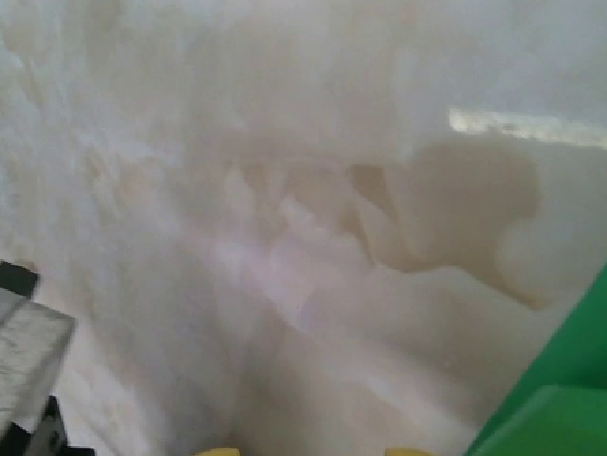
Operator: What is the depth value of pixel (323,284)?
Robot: Close to 12.1 centimeters.
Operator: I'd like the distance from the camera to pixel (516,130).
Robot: I'd estimate 8.6 centimeters.
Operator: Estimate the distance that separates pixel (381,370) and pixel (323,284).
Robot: Close to 2.3 centimeters.
